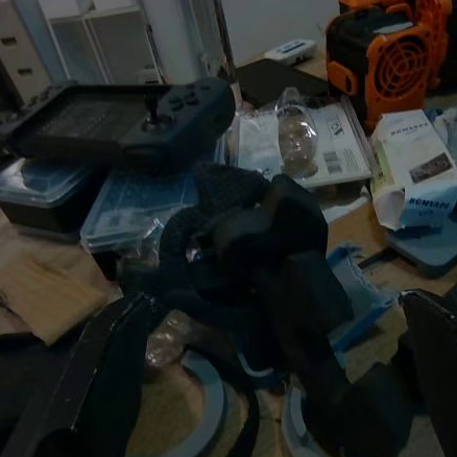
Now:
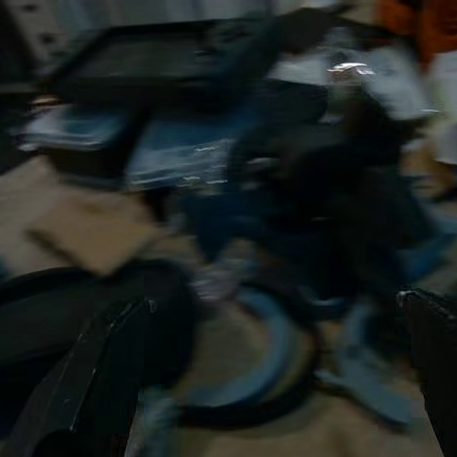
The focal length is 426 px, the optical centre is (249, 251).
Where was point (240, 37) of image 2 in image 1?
[190, 104]
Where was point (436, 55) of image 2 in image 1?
[379, 116]
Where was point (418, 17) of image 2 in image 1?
[363, 80]
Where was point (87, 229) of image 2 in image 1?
[39, 290]
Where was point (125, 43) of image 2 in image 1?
[85, 101]
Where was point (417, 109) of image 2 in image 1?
[361, 169]
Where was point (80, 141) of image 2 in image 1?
[36, 198]
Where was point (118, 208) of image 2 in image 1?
[74, 263]
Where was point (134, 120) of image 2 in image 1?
[91, 178]
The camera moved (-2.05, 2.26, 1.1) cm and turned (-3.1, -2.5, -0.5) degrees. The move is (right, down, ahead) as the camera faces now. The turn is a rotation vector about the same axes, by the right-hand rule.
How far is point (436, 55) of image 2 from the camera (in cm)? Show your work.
In image 1: (379, 116)
Lens distortion: small
With the camera's turn undone = (379, 116) rotated by (3.1, 2.5, 0.5) degrees = (404, 89)
Disparity in y = 89 - 55 = 34 px
Pixels from centre = 89 - 251 = -162 px
Depth = (focal length * move down - pixels from centre * move ahead) / disparity = (426 * 2.26 - (-162) * 1.1) / 34 = (962.76 - (-178.2)) / 34 = 1140.96 / 34 = 33.6 cm
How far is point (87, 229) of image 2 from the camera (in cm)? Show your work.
In image 1: (39, 290)
Lens distortion: small
With the camera's turn undone = (39, 290) rotated by (3.1, 2.5, 0.5) degrees = (62, 265)
Disparity in y = 265 - 229 = 36 px
Pixels from centre = 265 - 251 = 14 px
Depth = (focal length * move down - pixels from centre * move ahead) / disparity = (426 * 2.26 - 14 * 1.1) / 36 = (962.76 - 15.4) / 36 = 947.36 / 36 = 26.3 cm
